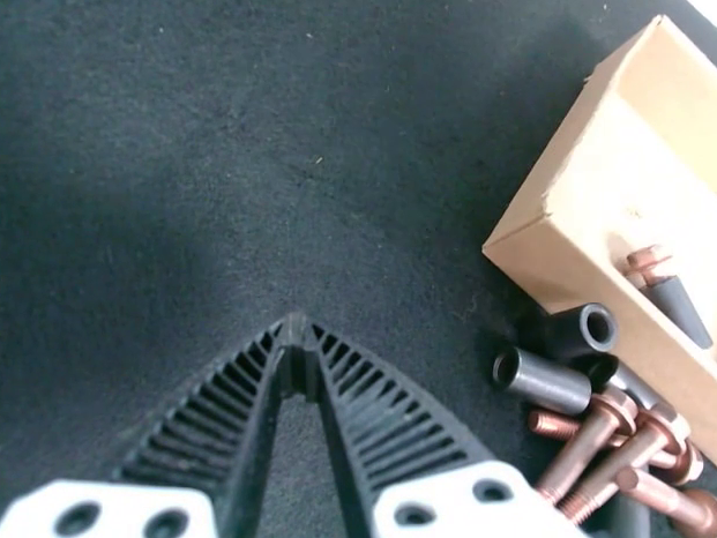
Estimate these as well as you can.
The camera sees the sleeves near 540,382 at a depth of 18.8 cm.
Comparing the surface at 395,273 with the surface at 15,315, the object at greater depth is the surface at 395,273.
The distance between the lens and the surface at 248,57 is 21.8 cm.
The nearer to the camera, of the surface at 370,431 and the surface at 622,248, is the surface at 370,431.
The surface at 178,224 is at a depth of 17.8 cm.
